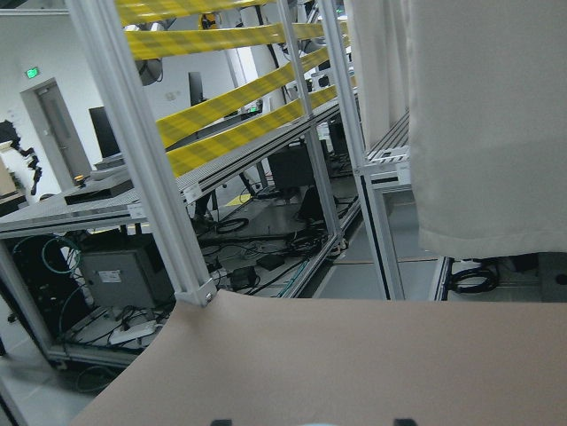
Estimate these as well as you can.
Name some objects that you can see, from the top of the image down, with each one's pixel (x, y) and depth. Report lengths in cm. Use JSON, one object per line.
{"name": "white curtain", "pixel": [376, 27], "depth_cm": 127.4}
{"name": "metal frame", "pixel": [108, 54], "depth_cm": 38.1}
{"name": "white curtain", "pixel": [488, 78], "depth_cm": 80.7}
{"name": "yellow striped tape", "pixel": [246, 90], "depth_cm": 182.0}
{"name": "yellow striped tape", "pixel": [182, 160], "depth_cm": 143.7}
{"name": "metal frame", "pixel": [373, 209], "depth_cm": 100.4}
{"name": "metal frame", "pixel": [93, 214], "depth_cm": 148.5}
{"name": "metal frame", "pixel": [10, 274], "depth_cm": 192.5}

